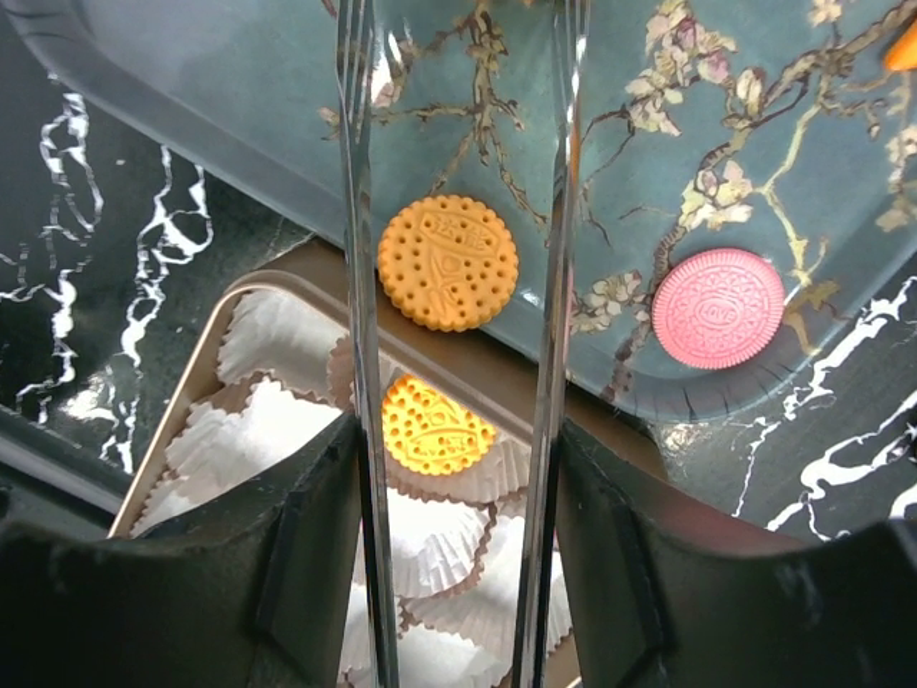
Along the horizontal axis of the image, is the tray located at (752, 128) left or right of the round orange cookie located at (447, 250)?

Right.

Looking from the round orange cookie in the image, is the tray located at (752, 128) up or down?

Up.

Based on the photo, is the round orange cookie narrow enough to grip with fingers that open to 75 mm?

Yes.

